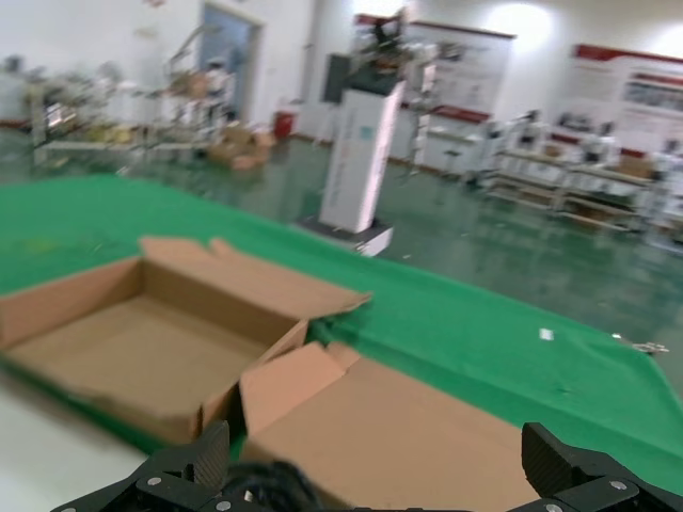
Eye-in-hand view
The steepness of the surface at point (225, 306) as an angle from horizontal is 80°.
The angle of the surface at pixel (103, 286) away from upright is 4°.
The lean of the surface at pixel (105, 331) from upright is 88°.
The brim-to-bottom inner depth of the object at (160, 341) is 52 mm.
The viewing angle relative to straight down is 69°.
